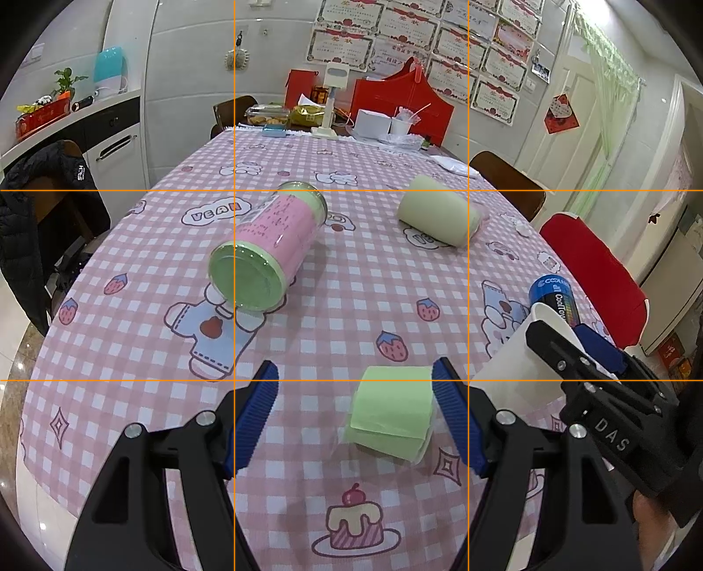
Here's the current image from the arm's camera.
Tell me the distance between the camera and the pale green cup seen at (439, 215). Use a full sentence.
The camera sees the pale green cup seen at (439, 215) at a depth of 33.6 centimeters.
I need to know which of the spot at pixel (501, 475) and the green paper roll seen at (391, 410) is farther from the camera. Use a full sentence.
Of the spot at pixel (501, 475) and the green paper roll seen at (391, 410), the more remote from the camera is the green paper roll seen at (391, 410).
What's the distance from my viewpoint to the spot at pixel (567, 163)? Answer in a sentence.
The distance between the camera and the spot at pixel (567, 163) comes out to 151.9 centimeters.
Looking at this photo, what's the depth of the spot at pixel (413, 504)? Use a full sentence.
The estimated depth of the spot at pixel (413, 504) from the camera is 13.6 centimeters.
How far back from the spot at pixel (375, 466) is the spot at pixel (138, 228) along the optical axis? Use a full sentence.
Along the optical axis, the spot at pixel (138, 228) is offset behind the spot at pixel (375, 466) by 10.3 centimeters.
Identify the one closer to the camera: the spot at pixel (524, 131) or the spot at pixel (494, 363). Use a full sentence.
Of the spot at pixel (494, 363) and the spot at pixel (524, 131), the one nearer the lens is the spot at pixel (494, 363).
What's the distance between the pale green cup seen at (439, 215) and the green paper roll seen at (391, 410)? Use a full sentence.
The 3D distance between the pale green cup seen at (439, 215) and the green paper roll seen at (391, 410) comes to 27.9 centimeters.
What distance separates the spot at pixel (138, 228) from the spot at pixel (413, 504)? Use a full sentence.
The spot at pixel (413, 504) lies at a distance from the spot at pixel (138, 228) of about 40.3 centimeters.
